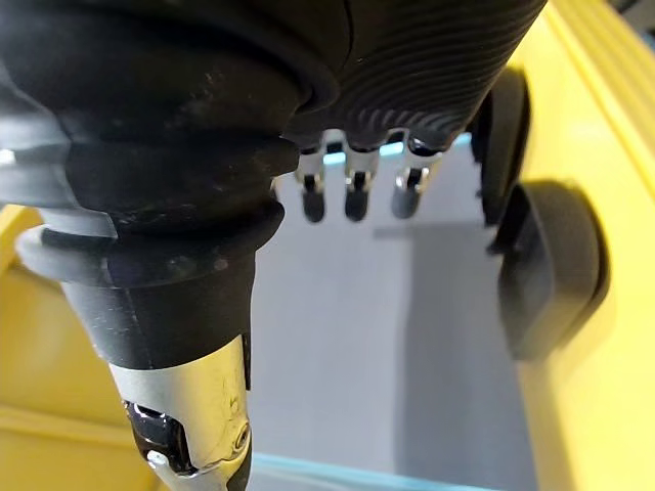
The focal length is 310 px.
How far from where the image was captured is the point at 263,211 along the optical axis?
62mm

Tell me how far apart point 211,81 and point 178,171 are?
1.4 centimetres

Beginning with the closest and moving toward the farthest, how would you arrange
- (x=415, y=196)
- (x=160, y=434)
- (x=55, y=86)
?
(x=55, y=86), (x=160, y=434), (x=415, y=196)

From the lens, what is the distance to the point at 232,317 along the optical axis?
6.7 centimetres

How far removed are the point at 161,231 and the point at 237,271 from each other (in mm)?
16

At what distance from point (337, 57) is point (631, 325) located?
26.2 centimetres

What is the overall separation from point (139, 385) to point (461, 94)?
0.102 m

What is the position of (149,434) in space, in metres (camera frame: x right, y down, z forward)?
(-0.039, 0.040, 0.070)

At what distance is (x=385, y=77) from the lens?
7.4cm

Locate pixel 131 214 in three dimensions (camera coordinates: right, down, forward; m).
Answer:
(-0.029, -0.007, 0.047)

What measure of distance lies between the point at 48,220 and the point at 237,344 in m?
0.042

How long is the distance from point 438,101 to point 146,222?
0.252 feet

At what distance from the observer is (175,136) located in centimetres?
4.5

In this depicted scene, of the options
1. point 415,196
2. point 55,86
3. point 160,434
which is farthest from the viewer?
point 415,196

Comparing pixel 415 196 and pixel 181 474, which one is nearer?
pixel 181 474

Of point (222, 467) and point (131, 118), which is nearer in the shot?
point (131, 118)

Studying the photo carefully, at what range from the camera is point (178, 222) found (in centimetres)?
5.1

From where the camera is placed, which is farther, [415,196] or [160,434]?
[415,196]

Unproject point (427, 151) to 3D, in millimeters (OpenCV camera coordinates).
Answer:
(44, -45, 130)

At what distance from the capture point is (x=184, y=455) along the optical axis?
0.244ft

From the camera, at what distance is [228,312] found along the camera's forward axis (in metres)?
0.065

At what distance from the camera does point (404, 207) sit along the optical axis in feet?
0.555

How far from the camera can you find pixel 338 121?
9.3cm
